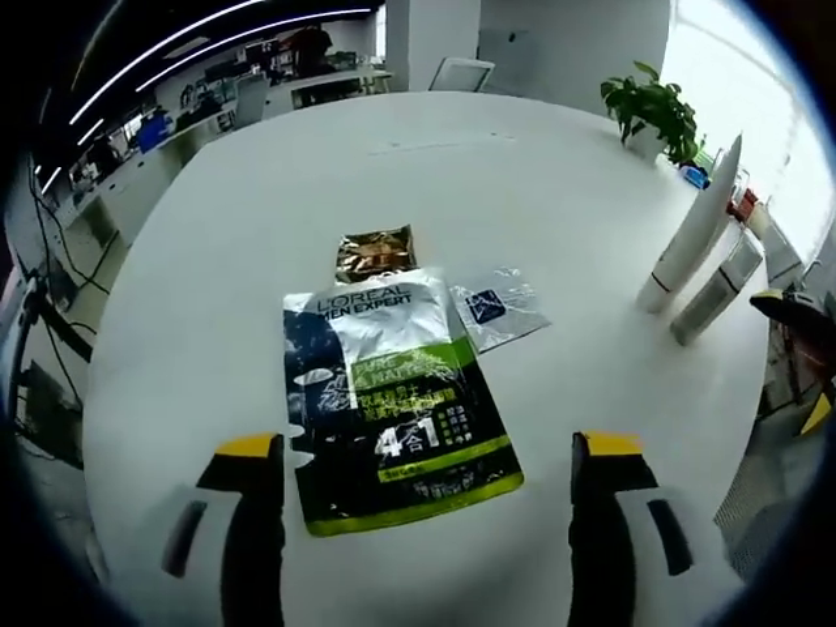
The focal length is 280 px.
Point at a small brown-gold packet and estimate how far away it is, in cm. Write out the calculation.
Position in the image: (375, 252)
Edges: (336, 261), (413, 248)
Size in the image = √((413 − 336)² + (261 − 248)²) = 78 px
Real size ≈ 6.5 cm
Distance = focal length × real size / size in the image = 280 × 6.5 / 78 = 23.3 cm
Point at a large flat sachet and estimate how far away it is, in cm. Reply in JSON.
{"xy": [392, 405], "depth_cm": 14.8}
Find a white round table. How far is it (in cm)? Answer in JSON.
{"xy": [235, 248], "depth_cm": 22.8}
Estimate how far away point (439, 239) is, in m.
0.23
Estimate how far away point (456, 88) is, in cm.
92.2
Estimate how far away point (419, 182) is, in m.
0.30
